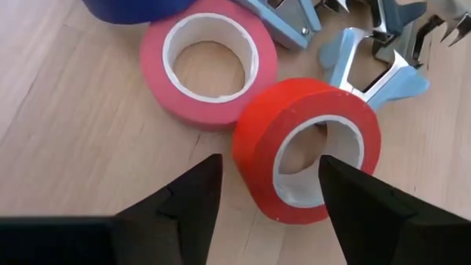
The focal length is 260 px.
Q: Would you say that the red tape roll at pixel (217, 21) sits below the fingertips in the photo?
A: no
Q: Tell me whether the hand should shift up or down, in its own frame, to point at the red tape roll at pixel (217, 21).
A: up
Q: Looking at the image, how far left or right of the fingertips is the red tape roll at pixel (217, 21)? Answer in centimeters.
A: left by 2.6 centimeters
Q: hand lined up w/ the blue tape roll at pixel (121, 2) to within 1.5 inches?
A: no
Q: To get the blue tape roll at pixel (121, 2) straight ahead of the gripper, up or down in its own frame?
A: up
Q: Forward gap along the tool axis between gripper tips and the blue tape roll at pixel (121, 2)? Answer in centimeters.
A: ~1.6 centimeters
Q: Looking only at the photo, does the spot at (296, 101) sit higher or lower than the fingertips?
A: higher
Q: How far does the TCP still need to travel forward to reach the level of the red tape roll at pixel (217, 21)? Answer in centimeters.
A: ~3.3 centimeters
